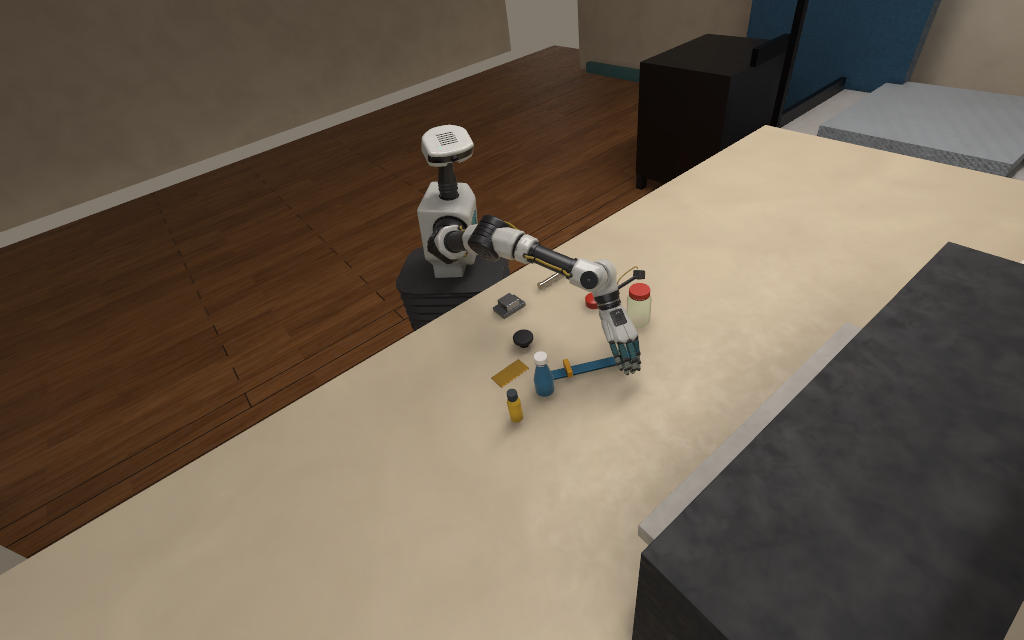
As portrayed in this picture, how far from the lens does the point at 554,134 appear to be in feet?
16.41

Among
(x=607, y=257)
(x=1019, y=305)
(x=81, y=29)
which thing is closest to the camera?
(x=1019, y=305)

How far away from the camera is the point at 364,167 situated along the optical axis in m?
5.04

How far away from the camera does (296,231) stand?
165.12 inches

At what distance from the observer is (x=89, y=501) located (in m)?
2.39

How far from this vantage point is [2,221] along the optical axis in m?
5.05

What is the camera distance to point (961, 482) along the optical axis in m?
0.61

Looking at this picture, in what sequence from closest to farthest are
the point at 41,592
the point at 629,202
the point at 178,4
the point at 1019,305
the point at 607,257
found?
the point at 1019,305 < the point at 41,592 < the point at 607,257 < the point at 629,202 < the point at 178,4

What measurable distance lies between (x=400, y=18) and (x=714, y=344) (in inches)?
274.48

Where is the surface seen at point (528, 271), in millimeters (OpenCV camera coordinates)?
(58, -170, 1679)

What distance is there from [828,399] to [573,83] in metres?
6.27

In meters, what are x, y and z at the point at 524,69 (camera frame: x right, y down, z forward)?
(0.179, -3.593, 6.887)

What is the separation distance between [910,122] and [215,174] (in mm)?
6346

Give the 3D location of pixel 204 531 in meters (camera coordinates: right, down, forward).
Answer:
(-0.710, 0.488, 1.108)

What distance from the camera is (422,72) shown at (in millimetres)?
7045

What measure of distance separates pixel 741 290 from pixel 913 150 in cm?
217.8

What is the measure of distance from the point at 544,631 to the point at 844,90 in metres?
4.26

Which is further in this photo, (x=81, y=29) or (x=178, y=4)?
(x=178, y=4)

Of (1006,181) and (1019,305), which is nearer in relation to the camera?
(1019,305)

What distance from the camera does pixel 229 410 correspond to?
8.921 feet

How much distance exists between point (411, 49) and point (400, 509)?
23.686ft

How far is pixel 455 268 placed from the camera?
177.2 cm

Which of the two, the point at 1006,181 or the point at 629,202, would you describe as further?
the point at 629,202
